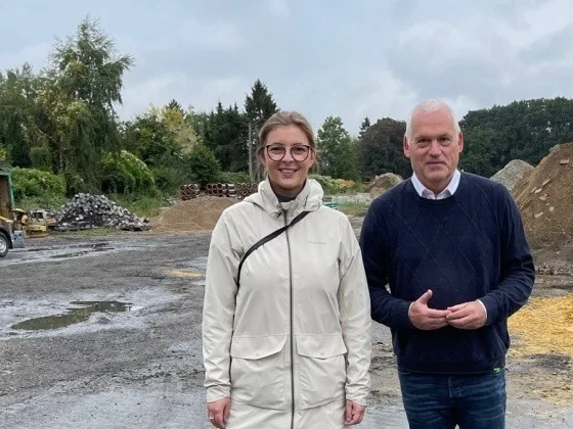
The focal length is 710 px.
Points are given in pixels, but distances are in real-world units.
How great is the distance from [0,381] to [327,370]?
4880 millimetres

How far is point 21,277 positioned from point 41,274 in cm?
45

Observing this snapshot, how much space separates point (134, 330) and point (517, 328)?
452 cm

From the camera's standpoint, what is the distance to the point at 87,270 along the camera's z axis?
49.3 feet

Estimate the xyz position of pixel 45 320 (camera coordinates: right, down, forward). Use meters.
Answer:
(-3.24, 1.42, 9.61)

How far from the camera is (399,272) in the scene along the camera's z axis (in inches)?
106

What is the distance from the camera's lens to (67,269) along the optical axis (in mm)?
15288

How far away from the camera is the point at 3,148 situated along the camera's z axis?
4118 cm

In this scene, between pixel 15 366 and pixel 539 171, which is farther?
pixel 539 171

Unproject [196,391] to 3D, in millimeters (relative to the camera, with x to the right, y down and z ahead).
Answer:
(-742, 1471, 5919)

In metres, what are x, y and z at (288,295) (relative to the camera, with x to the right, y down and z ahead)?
(0.01, 0.29, 2.53)

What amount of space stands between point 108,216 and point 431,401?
28.9 meters

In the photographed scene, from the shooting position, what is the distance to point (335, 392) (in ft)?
8.48

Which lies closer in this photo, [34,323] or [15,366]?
[15,366]

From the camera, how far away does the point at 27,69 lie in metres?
44.6

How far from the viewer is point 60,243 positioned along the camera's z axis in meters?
22.7

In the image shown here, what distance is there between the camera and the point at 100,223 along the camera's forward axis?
1179 inches

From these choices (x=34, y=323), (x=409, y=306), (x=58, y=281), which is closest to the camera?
(x=409, y=306)

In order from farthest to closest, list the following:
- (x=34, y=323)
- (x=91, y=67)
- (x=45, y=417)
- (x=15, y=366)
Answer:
(x=91, y=67), (x=34, y=323), (x=15, y=366), (x=45, y=417)

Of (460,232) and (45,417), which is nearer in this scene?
(460,232)

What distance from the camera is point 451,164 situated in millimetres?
2632

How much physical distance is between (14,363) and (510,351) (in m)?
4.93

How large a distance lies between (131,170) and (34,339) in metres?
35.1
